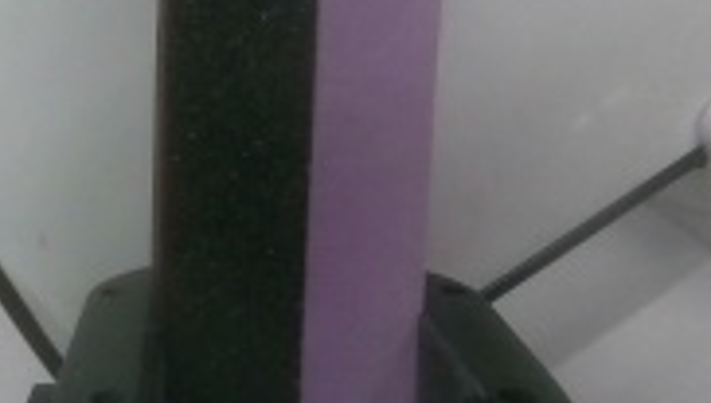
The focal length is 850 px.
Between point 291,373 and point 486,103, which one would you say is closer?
point 291,373

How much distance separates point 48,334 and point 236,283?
0.062 meters

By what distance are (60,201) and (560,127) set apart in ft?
0.287

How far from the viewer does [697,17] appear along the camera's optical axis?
16.7 cm

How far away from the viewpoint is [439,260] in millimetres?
153

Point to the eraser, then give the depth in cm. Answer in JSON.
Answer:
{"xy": [302, 170], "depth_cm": 8.6}

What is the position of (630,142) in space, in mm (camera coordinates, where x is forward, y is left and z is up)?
(164, -48, 10)

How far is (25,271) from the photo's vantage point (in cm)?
13.0

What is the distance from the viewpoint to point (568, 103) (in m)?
0.160

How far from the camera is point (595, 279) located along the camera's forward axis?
186 millimetres

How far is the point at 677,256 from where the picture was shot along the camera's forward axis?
0.613 feet

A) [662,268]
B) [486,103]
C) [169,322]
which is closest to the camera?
[169,322]

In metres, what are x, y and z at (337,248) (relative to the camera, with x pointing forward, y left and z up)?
(0.087, 0.002, -0.005)

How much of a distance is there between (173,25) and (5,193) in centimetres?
6.0

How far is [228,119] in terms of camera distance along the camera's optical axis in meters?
0.085

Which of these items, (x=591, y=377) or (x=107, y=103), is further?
(x=591, y=377)

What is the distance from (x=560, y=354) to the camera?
0.176 metres

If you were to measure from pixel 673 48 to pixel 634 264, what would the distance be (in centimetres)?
4.5
